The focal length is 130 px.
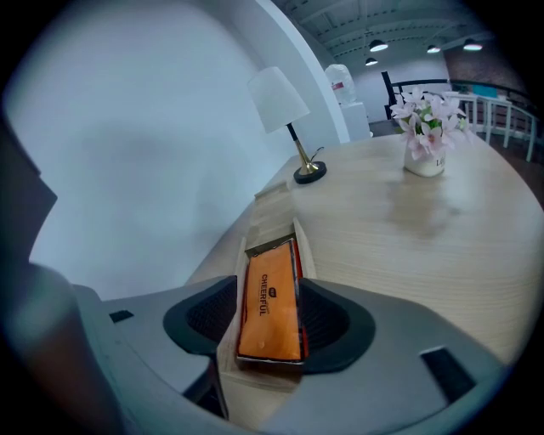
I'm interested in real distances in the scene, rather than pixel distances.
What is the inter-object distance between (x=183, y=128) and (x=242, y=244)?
453 millimetres

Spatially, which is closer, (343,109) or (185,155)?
(185,155)

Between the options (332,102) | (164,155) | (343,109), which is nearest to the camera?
(164,155)

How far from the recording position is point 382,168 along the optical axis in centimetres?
29.7

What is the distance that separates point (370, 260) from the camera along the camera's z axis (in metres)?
0.176

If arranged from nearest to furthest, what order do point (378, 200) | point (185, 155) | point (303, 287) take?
point (303, 287)
point (378, 200)
point (185, 155)

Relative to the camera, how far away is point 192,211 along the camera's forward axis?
1.332ft

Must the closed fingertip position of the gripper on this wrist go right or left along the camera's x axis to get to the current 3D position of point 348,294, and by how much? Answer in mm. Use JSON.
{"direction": "right", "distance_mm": 52}

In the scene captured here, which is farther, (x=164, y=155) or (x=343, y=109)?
(x=343, y=109)

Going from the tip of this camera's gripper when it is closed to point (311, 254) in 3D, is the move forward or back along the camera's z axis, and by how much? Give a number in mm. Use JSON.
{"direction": "forward", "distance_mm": 141}

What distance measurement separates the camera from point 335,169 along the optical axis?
42.4cm

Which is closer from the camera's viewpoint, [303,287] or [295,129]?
[303,287]

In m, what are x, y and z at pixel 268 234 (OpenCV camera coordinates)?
(-0.002, 0.034, 0.239)

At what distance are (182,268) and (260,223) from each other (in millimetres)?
342

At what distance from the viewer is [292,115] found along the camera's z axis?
0.309 m

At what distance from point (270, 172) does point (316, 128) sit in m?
0.545

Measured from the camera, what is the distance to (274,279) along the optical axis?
0.155m

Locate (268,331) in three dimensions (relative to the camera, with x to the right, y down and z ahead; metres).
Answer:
(-0.001, 0.122, 0.109)

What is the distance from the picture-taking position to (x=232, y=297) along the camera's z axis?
0.086m

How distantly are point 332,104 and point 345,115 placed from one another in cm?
47.1

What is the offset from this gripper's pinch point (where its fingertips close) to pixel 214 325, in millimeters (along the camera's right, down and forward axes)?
(-27, 15, -45)

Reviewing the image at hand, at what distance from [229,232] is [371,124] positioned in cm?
458.1

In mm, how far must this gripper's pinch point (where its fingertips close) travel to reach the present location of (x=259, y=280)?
68

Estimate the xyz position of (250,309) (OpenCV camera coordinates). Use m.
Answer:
(-0.024, 0.117, 0.139)

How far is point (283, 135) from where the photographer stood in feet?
2.401

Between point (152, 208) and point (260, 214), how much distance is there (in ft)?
1.100

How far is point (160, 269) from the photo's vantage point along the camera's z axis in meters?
0.326
